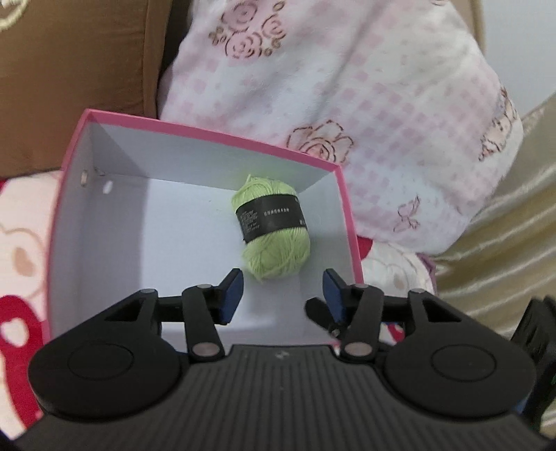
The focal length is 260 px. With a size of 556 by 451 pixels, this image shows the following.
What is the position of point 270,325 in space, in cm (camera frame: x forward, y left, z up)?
(30.3, 1.3, -13.9)

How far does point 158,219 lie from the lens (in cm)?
27.7

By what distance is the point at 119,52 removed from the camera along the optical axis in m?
0.167

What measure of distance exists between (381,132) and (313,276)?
0.206m

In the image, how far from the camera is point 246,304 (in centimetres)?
29.7

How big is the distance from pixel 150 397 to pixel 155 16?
27.6 centimetres

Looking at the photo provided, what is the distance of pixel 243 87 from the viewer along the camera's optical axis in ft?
0.799

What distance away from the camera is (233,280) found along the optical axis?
12.4 cm

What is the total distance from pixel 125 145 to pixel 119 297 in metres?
0.156

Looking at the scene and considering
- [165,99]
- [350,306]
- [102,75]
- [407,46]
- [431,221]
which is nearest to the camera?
[350,306]

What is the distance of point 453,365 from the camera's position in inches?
1.79

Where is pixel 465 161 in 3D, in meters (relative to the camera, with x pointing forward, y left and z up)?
(0.348, -0.311, 0.088)

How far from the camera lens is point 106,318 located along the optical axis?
0.214 feet

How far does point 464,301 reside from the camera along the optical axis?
636mm

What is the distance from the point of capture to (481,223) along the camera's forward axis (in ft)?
2.203

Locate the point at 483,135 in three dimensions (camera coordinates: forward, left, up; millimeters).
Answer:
(322, -344, 132)

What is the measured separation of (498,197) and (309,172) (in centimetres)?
71.7

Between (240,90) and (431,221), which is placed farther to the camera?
(431,221)

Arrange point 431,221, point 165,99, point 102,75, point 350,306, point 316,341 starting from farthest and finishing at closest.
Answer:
1. point 431,221
2. point 316,341
3. point 165,99
4. point 102,75
5. point 350,306

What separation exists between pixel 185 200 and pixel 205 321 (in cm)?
25.0

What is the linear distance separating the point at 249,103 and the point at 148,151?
0.385ft

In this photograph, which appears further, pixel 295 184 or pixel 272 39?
pixel 295 184
